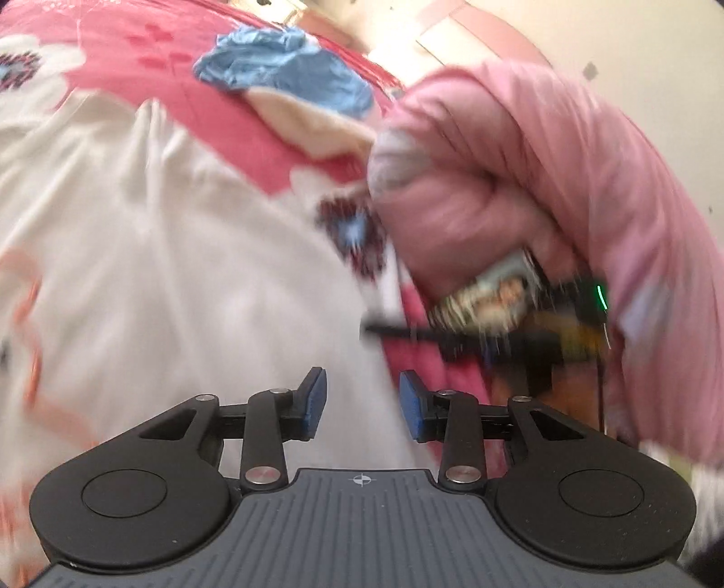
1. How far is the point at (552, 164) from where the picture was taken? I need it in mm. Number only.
295
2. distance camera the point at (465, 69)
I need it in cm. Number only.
31
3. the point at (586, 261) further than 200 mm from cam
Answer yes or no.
Yes.
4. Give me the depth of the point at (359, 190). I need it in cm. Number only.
42
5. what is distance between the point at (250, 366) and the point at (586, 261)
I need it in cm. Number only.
38
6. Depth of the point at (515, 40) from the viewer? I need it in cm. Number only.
91
